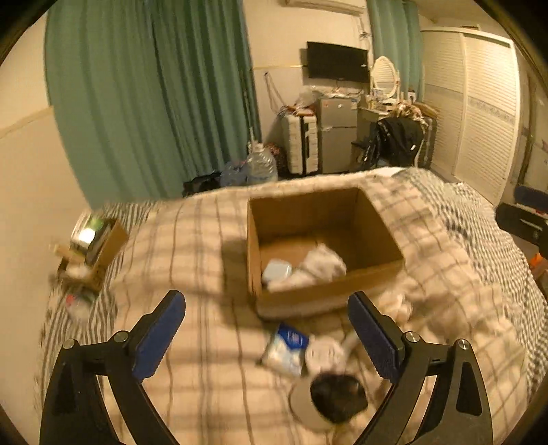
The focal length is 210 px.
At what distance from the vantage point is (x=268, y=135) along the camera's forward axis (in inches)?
83.83

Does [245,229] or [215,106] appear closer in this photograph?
[245,229]

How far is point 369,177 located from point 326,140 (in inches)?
58.63

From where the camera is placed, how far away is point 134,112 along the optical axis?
1.08 meters

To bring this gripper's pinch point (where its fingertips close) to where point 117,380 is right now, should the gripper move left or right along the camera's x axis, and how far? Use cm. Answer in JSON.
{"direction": "left", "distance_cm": 4.6}

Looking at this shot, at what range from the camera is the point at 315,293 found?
9.95 inches

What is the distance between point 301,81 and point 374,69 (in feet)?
3.02

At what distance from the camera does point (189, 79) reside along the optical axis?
161.9 cm

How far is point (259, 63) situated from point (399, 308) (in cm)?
231.4

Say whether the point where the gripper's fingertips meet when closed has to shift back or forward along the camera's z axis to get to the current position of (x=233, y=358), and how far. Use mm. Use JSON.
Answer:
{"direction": "forward", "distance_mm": 105}

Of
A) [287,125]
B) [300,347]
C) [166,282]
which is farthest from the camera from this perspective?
[287,125]

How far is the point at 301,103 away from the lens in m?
1.83

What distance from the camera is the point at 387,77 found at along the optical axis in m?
1.63

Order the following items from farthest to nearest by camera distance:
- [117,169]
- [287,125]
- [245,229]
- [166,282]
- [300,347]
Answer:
[287,125] → [117,169] → [245,229] → [166,282] → [300,347]

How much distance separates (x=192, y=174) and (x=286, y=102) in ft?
4.29

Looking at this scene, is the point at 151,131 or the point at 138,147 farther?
the point at 151,131

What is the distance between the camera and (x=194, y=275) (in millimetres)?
318

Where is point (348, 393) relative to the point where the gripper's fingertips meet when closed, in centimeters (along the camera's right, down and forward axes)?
(8.9, 13.7, 3.5)

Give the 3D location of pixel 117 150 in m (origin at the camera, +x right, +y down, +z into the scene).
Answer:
(-0.853, -0.481, 0.914)

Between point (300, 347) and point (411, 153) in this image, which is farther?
point (411, 153)

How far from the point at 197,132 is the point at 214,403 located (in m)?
2.33

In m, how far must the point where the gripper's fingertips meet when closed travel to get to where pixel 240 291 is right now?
0.22

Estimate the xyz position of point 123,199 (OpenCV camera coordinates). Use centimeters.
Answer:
(-80.7, -20.0, 98.1)

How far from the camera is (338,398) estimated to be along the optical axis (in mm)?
163

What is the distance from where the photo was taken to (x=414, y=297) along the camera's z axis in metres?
0.26

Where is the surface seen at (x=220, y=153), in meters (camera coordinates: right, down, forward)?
(-0.514, -0.902, 2.205)

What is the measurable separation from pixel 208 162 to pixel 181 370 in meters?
2.32
